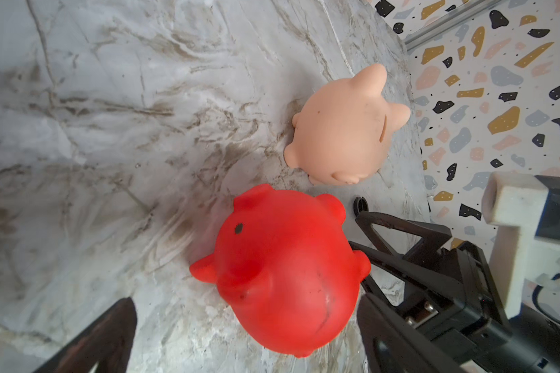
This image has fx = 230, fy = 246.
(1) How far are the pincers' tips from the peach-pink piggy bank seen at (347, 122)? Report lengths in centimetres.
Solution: 18.9 cm
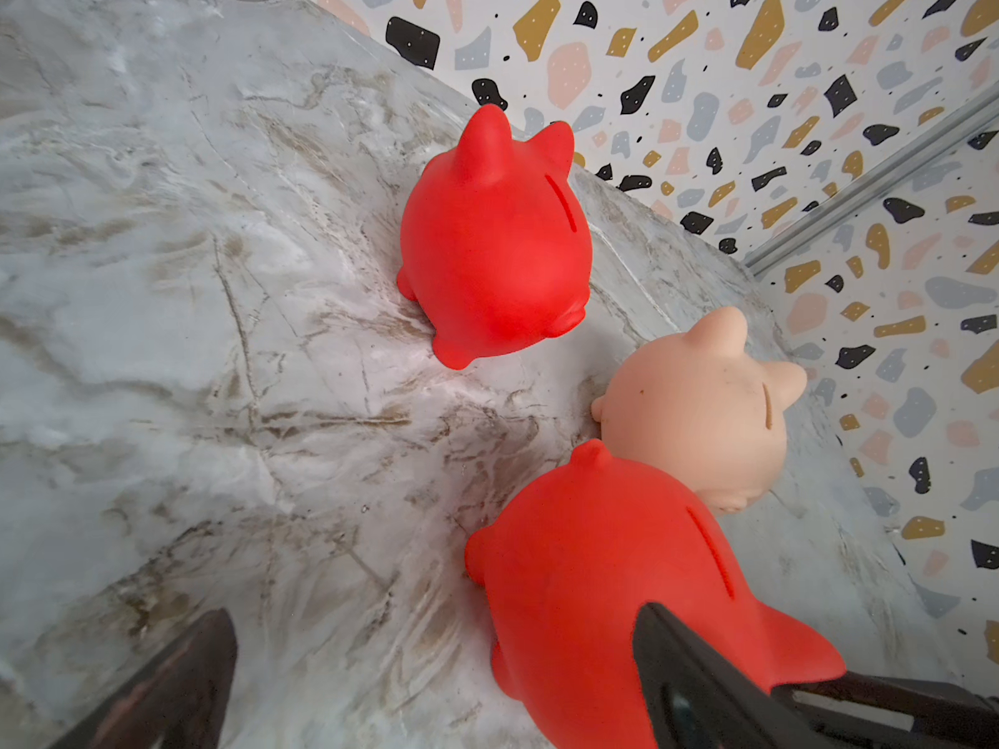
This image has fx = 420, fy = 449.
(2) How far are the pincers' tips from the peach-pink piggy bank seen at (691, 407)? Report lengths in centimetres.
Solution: 21.0 cm
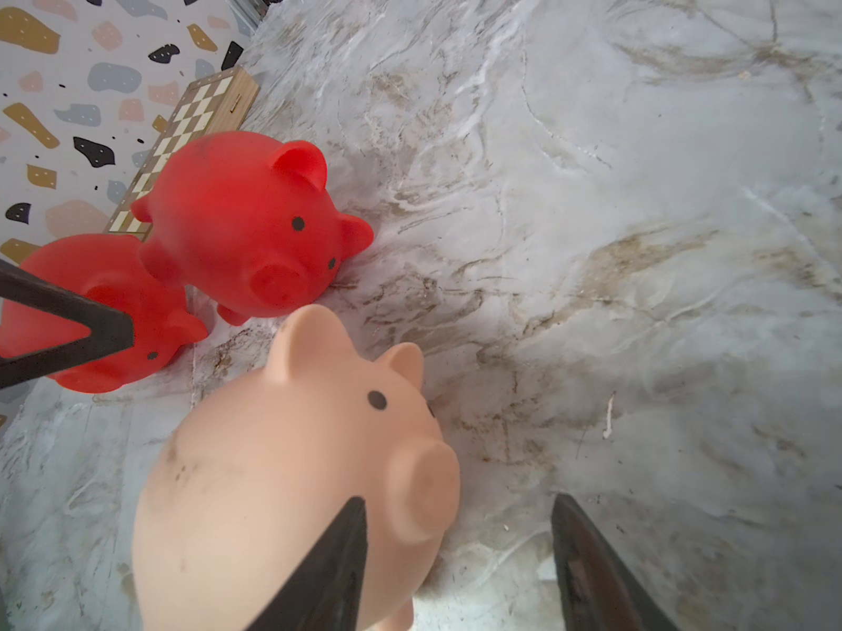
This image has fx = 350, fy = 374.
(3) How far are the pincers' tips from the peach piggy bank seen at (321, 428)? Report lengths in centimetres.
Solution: 4.9 cm
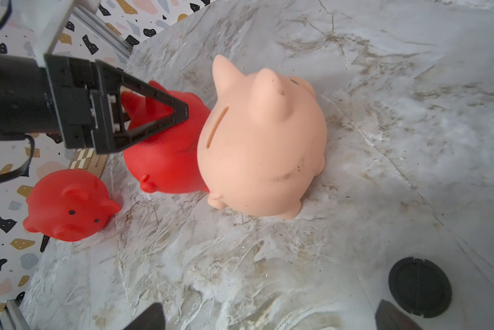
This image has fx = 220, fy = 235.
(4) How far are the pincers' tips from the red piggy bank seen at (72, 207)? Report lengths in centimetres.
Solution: 39.4 cm
